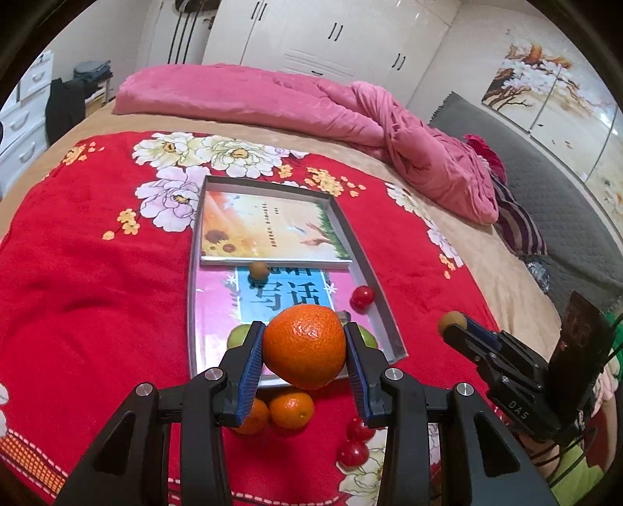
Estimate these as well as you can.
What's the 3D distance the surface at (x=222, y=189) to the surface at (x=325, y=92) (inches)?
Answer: 38.2 inches.
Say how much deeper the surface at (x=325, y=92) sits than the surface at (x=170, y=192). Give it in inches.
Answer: 25.1 inches.
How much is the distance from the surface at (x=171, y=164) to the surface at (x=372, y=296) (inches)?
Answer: 15.4 inches.
